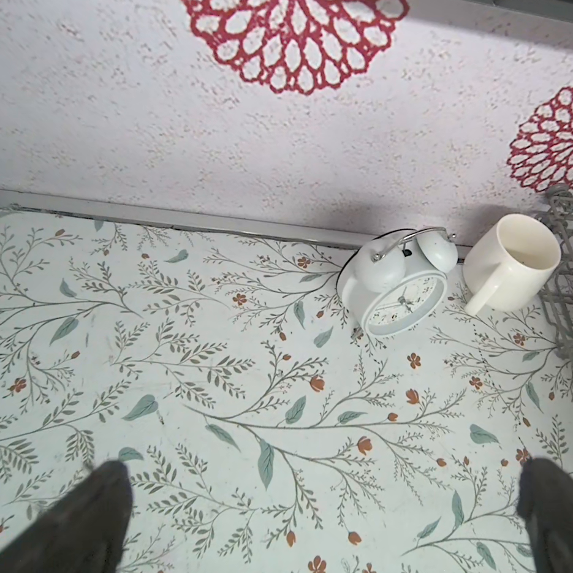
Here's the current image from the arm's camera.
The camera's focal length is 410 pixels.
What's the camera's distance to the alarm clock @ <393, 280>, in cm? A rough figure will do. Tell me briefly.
The distance between the lens and the alarm clock @ <393, 280> is 37 cm.
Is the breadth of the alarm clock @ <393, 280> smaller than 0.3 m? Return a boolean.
true
